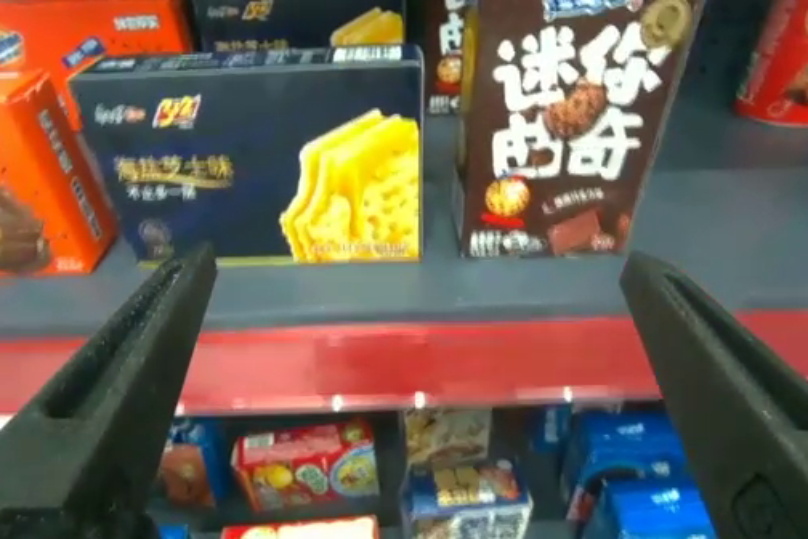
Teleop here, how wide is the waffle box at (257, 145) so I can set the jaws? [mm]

109 mm

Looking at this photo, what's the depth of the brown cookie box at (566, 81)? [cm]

22.9 cm

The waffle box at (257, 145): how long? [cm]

16.0 cm

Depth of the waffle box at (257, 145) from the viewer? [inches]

9.9 in

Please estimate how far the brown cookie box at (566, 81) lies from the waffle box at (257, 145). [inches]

5.6 in

